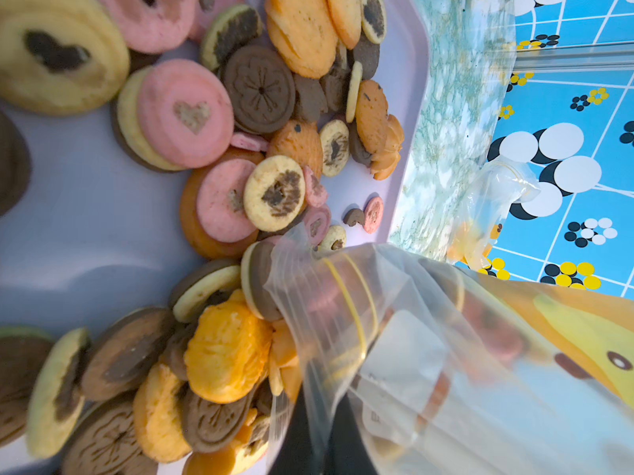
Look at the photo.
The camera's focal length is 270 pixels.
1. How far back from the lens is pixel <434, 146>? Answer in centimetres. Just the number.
33.2
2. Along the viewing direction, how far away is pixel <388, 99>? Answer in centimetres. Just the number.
20.6
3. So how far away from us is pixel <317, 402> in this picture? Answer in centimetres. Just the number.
7.4
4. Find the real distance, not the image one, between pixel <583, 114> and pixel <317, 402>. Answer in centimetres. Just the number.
85.7
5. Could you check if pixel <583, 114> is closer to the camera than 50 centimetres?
Nope
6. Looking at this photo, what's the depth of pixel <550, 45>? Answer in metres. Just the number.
0.580
